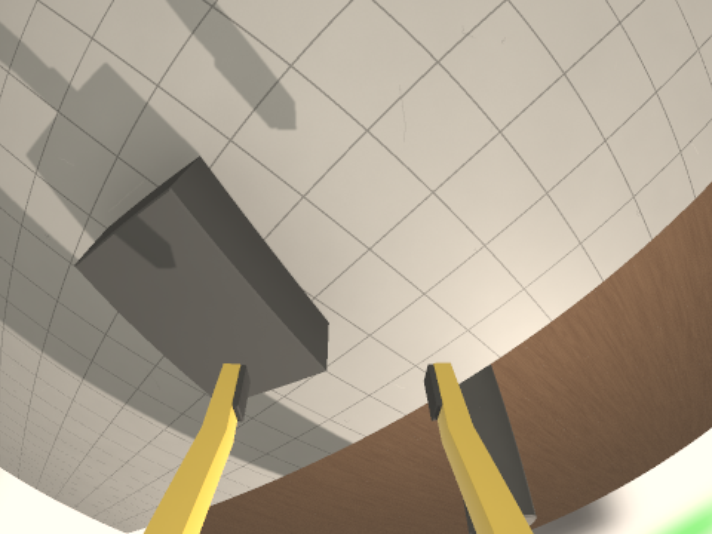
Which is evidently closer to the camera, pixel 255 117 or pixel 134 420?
pixel 255 117

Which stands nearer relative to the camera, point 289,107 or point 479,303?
point 289,107

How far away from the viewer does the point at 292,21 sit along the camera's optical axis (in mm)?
119

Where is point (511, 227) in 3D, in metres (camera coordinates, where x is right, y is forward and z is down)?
(0.072, 0.171, -0.018)

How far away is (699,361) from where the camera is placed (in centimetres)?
177.7

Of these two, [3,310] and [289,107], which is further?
[3,310]

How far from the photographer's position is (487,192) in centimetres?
16.1

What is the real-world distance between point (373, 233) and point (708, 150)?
0.635 ft

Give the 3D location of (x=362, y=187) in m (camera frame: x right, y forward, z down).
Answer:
(0.003, 0.159, -0.033)

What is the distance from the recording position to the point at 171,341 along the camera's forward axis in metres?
0.161

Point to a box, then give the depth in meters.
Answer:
(206, 287), 0.143 meters

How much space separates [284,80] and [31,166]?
0.445 feet

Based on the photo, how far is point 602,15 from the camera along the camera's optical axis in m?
0.114

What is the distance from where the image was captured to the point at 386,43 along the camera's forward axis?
12.5 cm

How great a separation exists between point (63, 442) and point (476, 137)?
46.4 cm

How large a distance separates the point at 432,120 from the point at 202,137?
9.2 cm

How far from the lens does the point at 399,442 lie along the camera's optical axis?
1.957 meters

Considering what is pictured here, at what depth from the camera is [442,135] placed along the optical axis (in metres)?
0.146
